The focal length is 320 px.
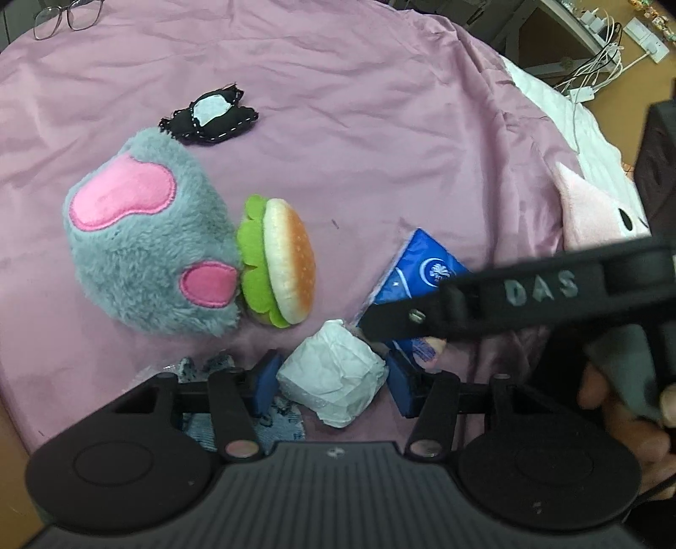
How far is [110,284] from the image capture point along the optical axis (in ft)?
0.297

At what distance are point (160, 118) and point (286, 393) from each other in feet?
0.687

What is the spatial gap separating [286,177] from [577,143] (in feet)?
2.124

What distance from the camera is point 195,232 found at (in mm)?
106

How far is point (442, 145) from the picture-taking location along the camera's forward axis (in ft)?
0.802

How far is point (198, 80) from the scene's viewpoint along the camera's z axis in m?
0.206

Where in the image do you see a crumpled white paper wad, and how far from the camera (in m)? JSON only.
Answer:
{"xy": [334, 374], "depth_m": 0.130}

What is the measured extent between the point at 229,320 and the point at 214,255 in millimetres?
28

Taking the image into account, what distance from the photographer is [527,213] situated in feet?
0.891

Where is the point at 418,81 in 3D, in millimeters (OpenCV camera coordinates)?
(91, -216, 282)

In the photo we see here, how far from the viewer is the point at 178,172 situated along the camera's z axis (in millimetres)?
106

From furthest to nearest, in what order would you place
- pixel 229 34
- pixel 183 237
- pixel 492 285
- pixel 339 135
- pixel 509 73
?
pixel 509 73 > pixel 229 34 > pixel 339 135 > pixel 183 237 > pixel 492 285

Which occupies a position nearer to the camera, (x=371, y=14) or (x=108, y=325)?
(x=108, y=325)

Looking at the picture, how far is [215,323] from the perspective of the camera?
119mm

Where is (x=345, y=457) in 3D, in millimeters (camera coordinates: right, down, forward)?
(2, 36, 58)

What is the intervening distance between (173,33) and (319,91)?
181 millimetres

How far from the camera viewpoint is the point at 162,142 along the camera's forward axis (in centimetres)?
10.8

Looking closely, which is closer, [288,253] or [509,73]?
[288,253]
